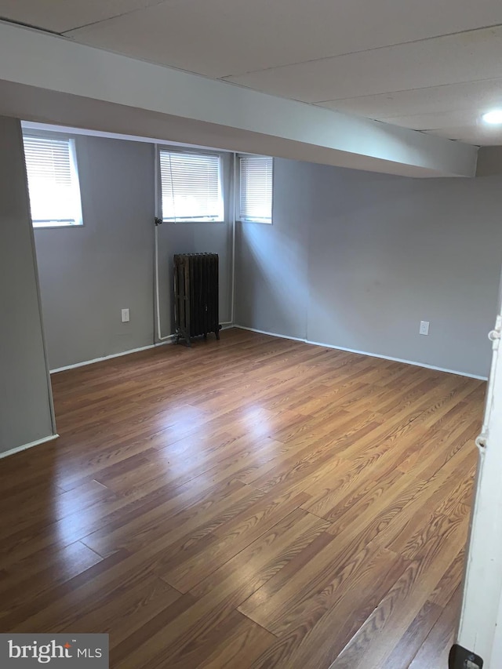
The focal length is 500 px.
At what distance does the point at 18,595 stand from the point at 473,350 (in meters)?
3.67

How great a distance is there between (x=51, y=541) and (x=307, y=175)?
12.8ft

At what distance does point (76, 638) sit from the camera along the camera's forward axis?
1.67 metres

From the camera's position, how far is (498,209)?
12.6 feet

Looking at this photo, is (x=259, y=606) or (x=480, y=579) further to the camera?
(x=259, y=606)

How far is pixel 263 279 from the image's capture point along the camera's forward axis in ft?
17.7

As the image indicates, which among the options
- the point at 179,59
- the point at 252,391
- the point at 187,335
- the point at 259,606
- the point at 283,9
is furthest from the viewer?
the point at 187,335

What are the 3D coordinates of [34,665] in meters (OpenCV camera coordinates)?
(-0.70, 1.07, 1.61)

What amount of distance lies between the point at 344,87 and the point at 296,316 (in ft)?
11.4

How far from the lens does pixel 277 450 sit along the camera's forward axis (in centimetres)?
295

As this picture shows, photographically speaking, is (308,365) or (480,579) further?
(308,365)

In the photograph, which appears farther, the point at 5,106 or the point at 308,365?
the point at 308,365

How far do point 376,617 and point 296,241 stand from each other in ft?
12.4

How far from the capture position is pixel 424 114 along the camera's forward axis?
2.35m

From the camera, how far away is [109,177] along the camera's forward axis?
4309 millimetres

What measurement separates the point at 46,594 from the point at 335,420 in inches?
81.2

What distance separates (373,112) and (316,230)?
8.28 feet

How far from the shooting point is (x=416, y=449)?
9.77 ft

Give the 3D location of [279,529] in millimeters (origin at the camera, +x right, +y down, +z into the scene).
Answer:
(129, 882, 2238)

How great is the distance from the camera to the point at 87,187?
417 centimetres

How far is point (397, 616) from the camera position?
1.78 meters

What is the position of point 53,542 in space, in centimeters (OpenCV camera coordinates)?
(-84, 89, 212)

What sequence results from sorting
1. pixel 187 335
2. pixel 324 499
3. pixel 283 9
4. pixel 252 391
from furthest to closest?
pixel 187 335 → pixel 252 391 → pixel 324 499 → pixel 283 9
